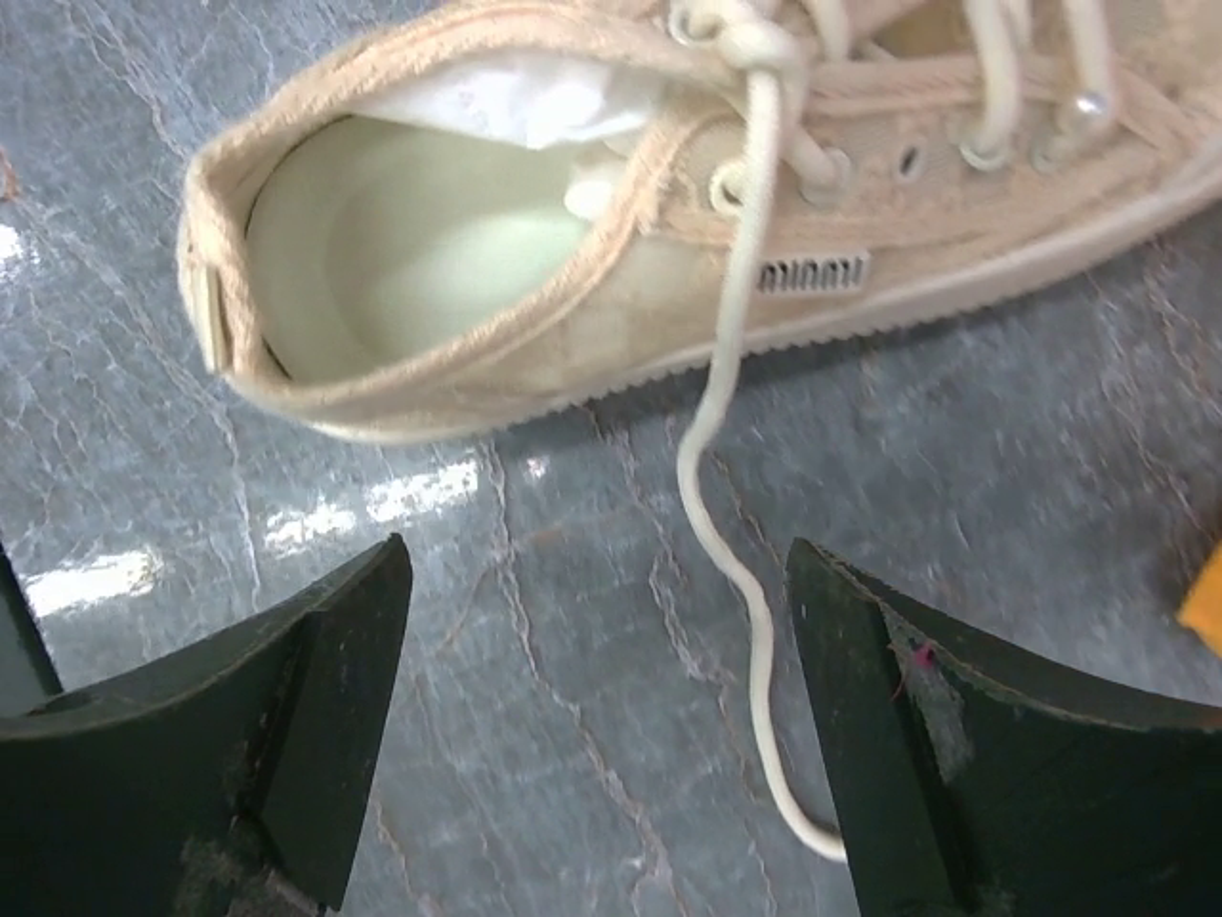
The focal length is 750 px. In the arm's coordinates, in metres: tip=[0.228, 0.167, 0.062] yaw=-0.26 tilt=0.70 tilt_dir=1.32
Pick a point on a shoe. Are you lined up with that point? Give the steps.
Shoe: pixel (485, 220)
Where the gripper would land if lowered straight down: (600, 506)
Offset right in the picture ≈ -0.022 m
Offset up in the picture ≈ 0.068 m
Picture right, in the arm's axes = (cos(yaw), sin(yaw)) = (cos(-0.26), sin(-0.26)) = (0.966, -0.257)
Picture up, in the arm's axes = (-sin(yaw), cos(yaw)) = (0.257, 0.966)
Move = offset right × picture right + offset up × picture up = -0.022 × (0.966, -0.257) + 0.068 × (0.257, 0.966) = (-0.004, 0.071) m
Goal = tip + move = (0.228, 0.167) + (-0.004, 0.071) = (0.224, 0.238) m
Length of the move = √((-0.004)² + 0.071²) = 0.071 m
Lined up (within 0.02 m)? 0.071 ≥ 0.02, so no
